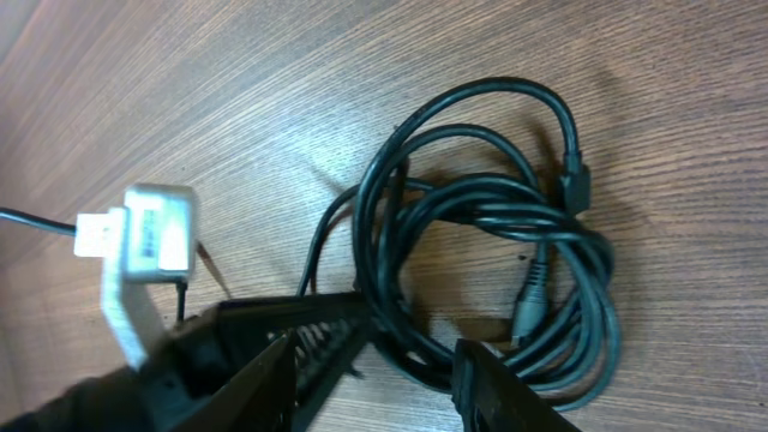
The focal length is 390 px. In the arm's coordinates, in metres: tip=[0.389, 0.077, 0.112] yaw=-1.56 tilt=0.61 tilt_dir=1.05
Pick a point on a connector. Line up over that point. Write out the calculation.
Connector: pixel (532, 304)
Going straight down, the gripper lands at: (504, 257)
Error right in the image: about 0.017 m
Error up in the image: about -0.018 m
Image right, in the arm's axes = (cos(yaw), sin(yaw)) = (cos(-1.56), sin(-1.56)) = (0.011, -1.000)
Image up, in the arm's axes = (-sin(yaw), cos(yaw)) = (1.000, 0.011)
Move = error right * image right + error up * image up = 0.017 * (0.011, -1.000) + (-0.018) * (1.000, 0.011) = (-0.018, -0.017) m
Goal = tip + move = (0.389, 0.077) + (-0.018, -0.017) = (0.371, 0.060) m
Length of the move = sqrt((-0.018)^2 + (-0.017)^2) = 0.025 m
Lined up to begin with (within 0.02 m)? 0.025 >= 0.02, so no
